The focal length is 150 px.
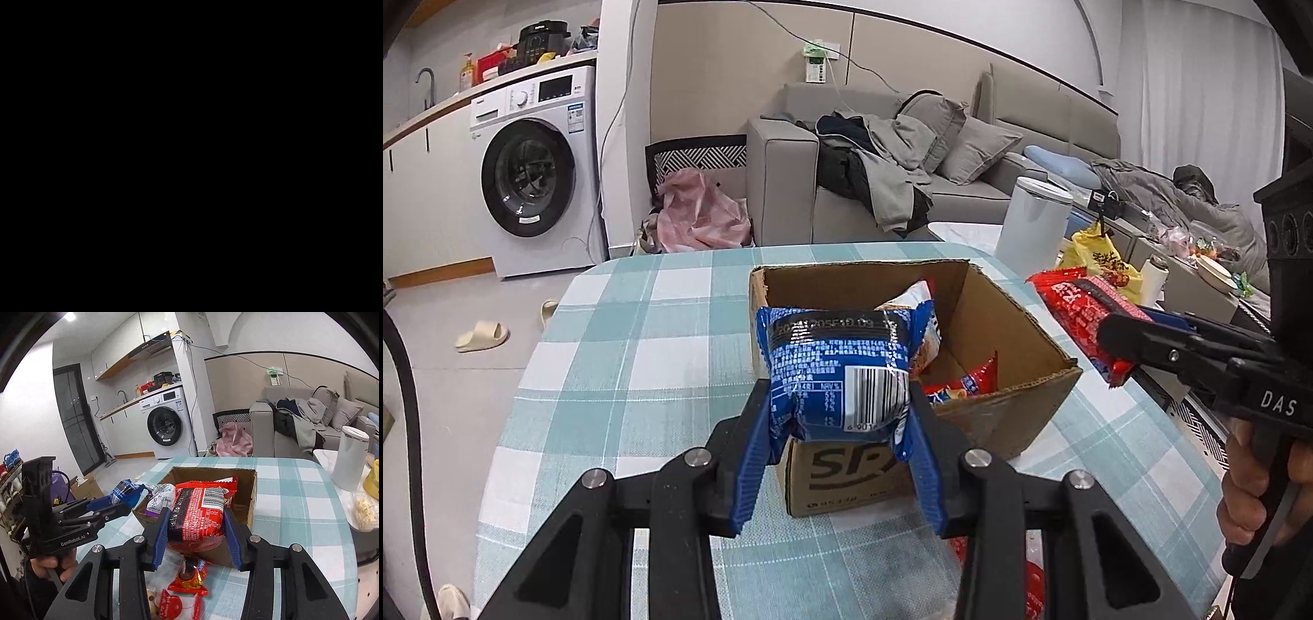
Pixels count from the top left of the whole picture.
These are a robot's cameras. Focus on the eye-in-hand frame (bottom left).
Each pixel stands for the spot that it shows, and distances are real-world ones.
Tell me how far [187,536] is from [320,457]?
0.910m

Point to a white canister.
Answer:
[351, 459]

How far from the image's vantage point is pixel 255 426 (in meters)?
1.283

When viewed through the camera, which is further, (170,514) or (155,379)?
(155,379)

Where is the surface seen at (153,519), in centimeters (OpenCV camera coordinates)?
(-7.2, 7.3, 23.1)

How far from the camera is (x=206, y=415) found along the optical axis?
173.8 cm

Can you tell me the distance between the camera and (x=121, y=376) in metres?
2.129

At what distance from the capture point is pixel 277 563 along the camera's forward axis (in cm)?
6.0

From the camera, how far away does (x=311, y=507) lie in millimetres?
285

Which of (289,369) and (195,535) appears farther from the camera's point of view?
(289,369)

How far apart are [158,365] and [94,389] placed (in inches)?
57.33

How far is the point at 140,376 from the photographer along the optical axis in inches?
79.11

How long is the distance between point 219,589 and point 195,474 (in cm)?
26.4

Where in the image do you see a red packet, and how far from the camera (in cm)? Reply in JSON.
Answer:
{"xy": [198, 513], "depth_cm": 11.0}

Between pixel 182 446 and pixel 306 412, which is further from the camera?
pixel 182 446

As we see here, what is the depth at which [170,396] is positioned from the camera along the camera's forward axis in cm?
152.3

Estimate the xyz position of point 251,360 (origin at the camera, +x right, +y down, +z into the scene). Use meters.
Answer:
(0.779, -1.625, 1.448)

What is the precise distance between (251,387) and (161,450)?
1.618 meters

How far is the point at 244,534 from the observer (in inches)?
3.15
